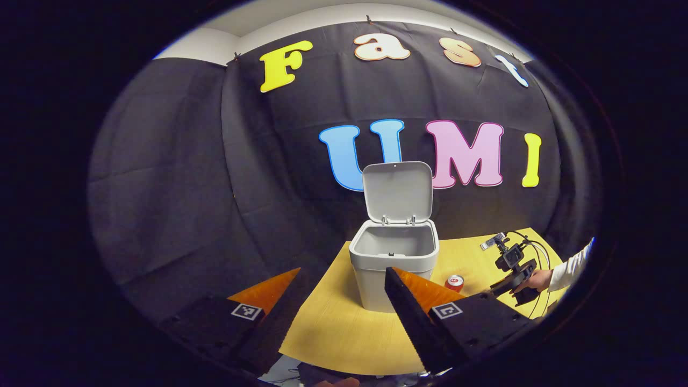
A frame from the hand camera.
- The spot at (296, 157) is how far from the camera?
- around 29.0 inches
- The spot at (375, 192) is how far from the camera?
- around 19.6 inches
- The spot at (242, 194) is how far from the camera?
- around 27.1 inches
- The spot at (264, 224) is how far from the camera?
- around 30.3 inches
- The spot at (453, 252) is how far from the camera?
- around 25.7 inches
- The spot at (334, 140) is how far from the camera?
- around 25.9 inches
